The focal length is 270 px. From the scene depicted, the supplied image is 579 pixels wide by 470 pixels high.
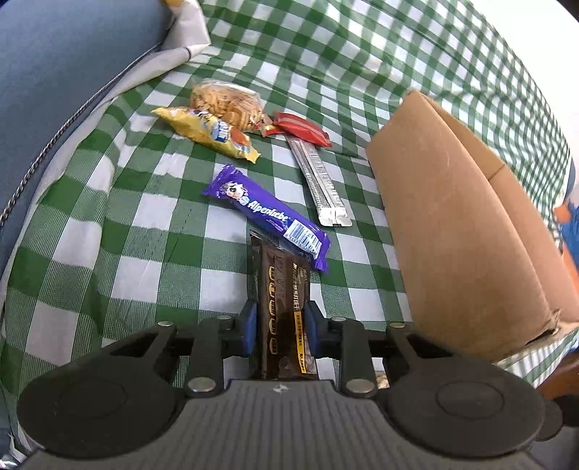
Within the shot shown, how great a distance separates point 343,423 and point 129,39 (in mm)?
375

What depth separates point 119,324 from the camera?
13.4 centimetres

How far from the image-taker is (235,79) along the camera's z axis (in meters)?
0.347

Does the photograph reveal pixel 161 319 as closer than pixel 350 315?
Yes

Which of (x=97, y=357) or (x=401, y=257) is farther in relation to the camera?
(x=401, y=257)

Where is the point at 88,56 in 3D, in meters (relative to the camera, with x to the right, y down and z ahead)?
(-0.170, -0.163, 0.146)

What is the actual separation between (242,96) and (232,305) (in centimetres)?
21.4

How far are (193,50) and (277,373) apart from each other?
38.5cm

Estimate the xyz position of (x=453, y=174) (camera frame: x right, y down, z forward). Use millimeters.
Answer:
(166, -65, 217)

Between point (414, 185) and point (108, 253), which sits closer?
point (108, 253)

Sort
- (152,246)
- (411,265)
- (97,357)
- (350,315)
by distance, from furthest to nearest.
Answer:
(411,265) → (350,315) → (152,246) → (97,357)

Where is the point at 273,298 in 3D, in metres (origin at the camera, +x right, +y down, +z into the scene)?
(-0.005, 0.031, 0.142)

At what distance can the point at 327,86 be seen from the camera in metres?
0.474

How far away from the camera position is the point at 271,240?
8.64 inches

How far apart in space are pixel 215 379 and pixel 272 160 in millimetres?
258

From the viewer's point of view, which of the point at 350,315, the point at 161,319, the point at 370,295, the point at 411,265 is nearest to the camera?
the point at 161,319

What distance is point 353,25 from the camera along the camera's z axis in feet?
1.273

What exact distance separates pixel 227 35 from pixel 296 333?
0.516 m

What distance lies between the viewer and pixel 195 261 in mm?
183

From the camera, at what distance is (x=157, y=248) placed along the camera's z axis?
176 mm

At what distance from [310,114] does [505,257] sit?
1.092 feet

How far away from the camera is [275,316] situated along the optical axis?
0.137m

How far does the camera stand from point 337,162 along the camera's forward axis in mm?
349
